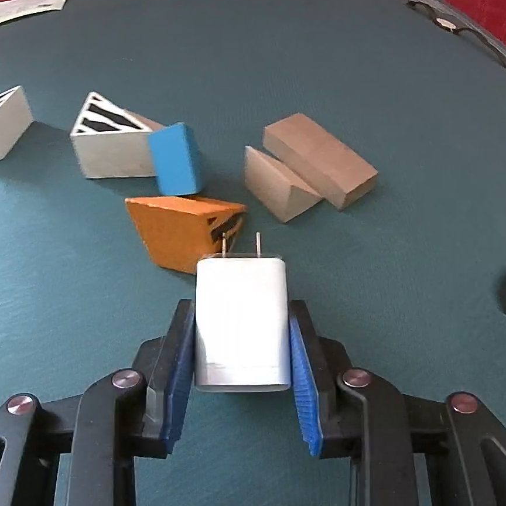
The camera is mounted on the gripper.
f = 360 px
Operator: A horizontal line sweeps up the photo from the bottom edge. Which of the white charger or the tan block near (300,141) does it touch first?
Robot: the white charger
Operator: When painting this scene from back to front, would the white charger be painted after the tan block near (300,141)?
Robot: yes
